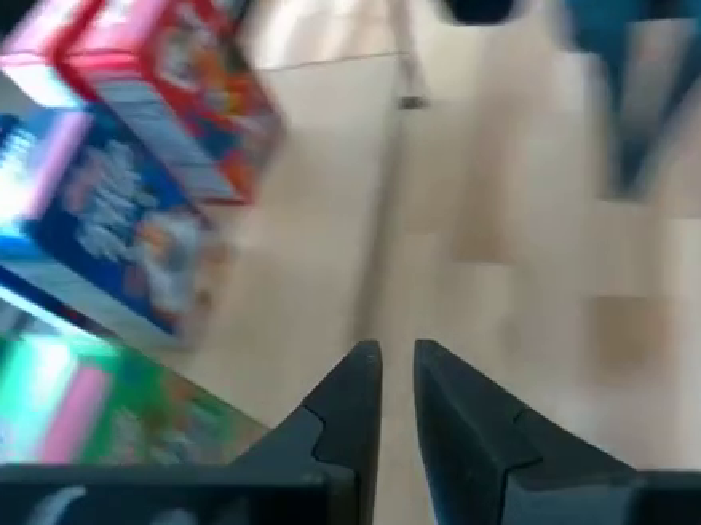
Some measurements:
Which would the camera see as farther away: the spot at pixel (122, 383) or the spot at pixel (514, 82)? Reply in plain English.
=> Probably the spot at pixel (514, 82).
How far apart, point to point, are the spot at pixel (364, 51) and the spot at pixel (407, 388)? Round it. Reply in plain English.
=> The distance is about 31 cm.
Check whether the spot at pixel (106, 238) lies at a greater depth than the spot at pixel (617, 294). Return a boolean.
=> False
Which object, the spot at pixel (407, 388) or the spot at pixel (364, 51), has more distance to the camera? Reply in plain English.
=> Looks like the spot at pixel (364, 51).
